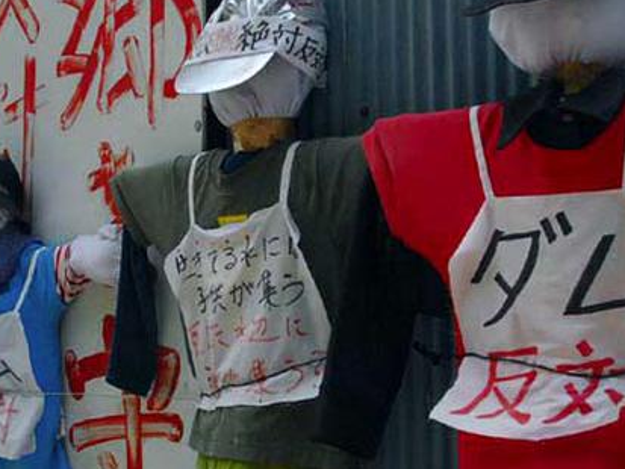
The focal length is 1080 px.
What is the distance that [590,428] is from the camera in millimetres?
1602

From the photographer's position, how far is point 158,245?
244 cm

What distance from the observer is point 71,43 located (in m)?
3.01

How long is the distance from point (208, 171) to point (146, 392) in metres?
0.60

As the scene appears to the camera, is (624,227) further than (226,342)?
No

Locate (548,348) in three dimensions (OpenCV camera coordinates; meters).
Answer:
(0.36, 0.17, 1.68)

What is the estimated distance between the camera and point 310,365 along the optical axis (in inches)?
83.8

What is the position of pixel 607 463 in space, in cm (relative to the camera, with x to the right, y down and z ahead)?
(42, 33, 159)

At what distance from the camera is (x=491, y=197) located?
1.73 meters

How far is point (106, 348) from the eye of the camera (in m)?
2.85

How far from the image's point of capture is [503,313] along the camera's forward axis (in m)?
1.73

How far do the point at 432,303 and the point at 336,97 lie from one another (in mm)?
606

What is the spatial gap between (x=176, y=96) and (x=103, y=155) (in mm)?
343

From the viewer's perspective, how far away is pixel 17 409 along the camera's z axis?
293 centimetres

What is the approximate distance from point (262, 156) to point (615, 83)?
2.64 ft

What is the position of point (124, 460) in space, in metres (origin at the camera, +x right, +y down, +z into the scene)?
(-0.49, 0.59, 2.77)

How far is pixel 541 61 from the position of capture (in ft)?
5.66

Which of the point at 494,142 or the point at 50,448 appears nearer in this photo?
the point at 494,142

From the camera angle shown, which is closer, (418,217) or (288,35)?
(418,217)

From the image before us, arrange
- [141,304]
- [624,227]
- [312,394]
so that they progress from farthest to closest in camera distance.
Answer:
[141,304]
[312,394]
[624,227]

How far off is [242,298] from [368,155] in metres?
0.45

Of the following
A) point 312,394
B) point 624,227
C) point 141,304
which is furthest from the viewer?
point 141,304

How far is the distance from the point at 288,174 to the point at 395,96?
11.5 inches
